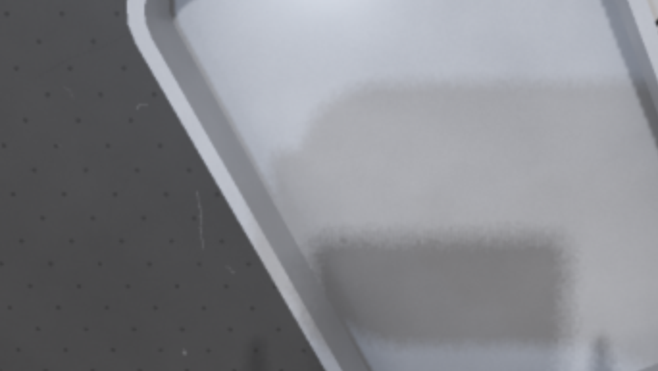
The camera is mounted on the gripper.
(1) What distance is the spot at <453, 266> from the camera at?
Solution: The camera is 8.5 in from the spot at <453, 266>.
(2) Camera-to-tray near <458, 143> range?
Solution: 8.0 in from the camera.
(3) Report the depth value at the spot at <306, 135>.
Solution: Around 8.2 in.
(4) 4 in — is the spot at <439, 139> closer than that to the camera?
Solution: nope
